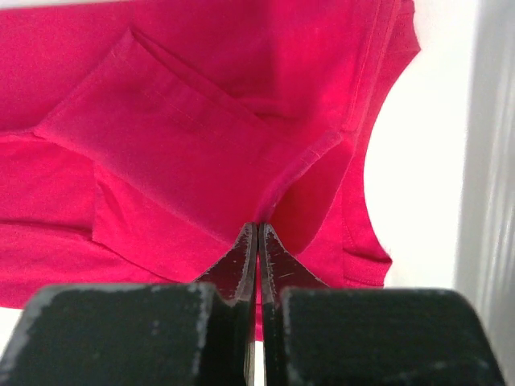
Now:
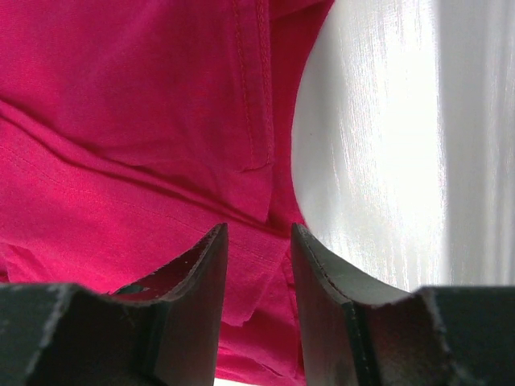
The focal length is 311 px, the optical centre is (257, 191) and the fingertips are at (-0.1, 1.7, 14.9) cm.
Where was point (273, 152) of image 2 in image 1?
[361, 125]
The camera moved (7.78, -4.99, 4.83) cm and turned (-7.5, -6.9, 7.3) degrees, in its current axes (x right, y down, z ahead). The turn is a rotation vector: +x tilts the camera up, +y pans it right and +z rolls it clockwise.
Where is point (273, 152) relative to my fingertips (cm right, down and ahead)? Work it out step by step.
In image 1: (361, 125)
Lens distortion: small
With the camera's turn undone = (361, 125) rotated by (7.5, 6.9, -7.3) degrees = (397, 60)
Shift in x = 397 - 273 = 124 px
Pixels from centre = 397 - 257 = 140 px
Depth = (focal length × move right - pixels from centre × move ahead) / shift = (311 × 7.78 - 140 × 4.83) / 124 = (2419.58 - 676.2) / 124 = 1743.38 / 124 = 14.1 cm
Right of the camera = (x - centre x) × depth / focal length = (273 - 257) × 14.1 / 311 = 0.7 cm
Down from the camera = (y - centre y) × depth / focal length = (152 - 191) × 14.1 / 311 = -1.8 cm
From the fingertips = (right, down, depth) - fingertips = (0.7, -1.8, 14.1) - (-0.1, 1.7, 14.9) = (0.8, -3.5, -0.8) cm
If I closed now, would that point be between the fingertips? no
